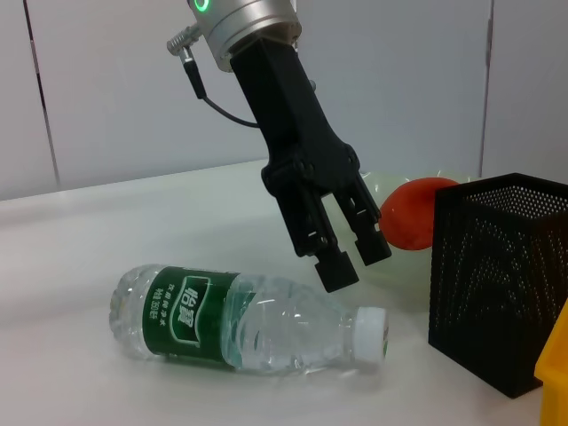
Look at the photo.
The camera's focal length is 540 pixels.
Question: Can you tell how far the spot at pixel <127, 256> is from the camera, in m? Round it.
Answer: It's roughly 0.54 m from the lens.

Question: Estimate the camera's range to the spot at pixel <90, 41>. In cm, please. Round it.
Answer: 78 cm from the camera.

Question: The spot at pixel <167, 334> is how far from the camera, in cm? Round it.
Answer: 33 cm from the camera.

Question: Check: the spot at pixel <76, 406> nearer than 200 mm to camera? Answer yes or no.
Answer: No.

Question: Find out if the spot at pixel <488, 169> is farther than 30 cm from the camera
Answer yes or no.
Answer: Yes.

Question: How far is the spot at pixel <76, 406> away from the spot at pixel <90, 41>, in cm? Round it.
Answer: I get 61 cm.

